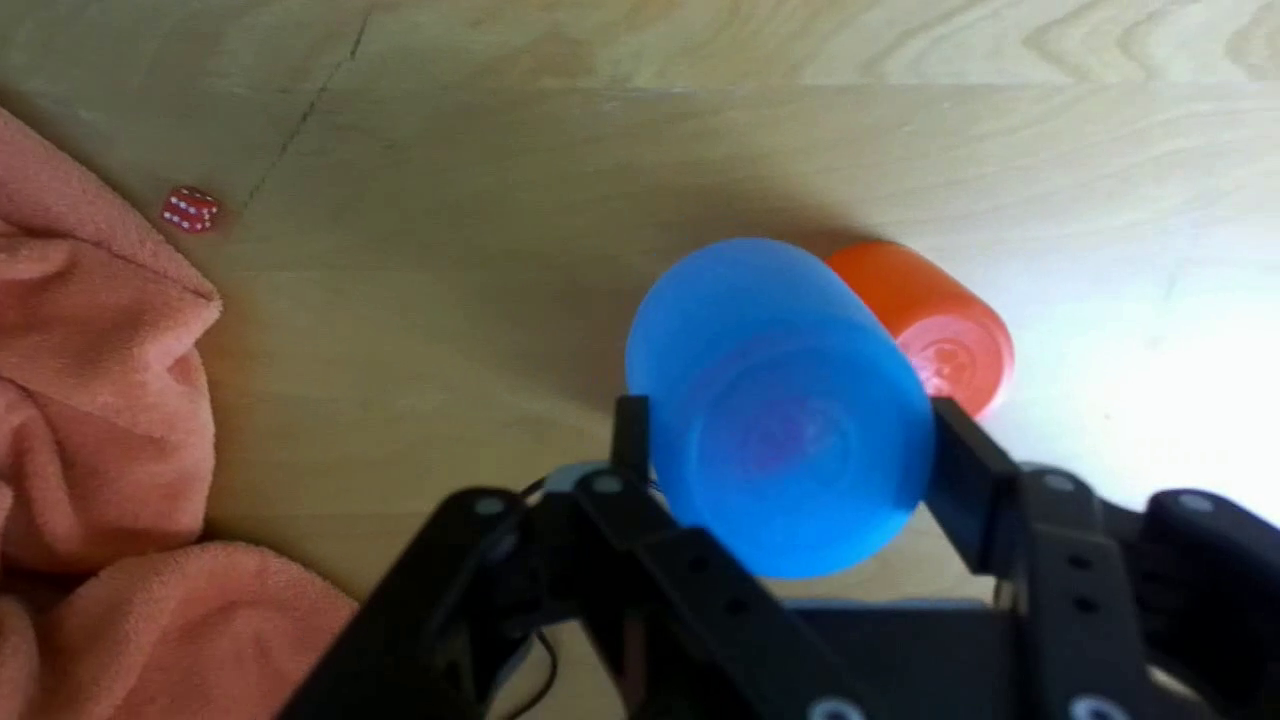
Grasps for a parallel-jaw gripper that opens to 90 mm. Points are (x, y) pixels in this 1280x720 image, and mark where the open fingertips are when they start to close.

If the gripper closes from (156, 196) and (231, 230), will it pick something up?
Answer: Yes

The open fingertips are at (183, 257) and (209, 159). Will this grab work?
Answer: No

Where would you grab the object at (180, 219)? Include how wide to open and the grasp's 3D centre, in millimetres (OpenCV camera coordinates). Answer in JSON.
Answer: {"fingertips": [[154, 186], [237, 233]], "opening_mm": 39, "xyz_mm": [-198, -67, 323]}

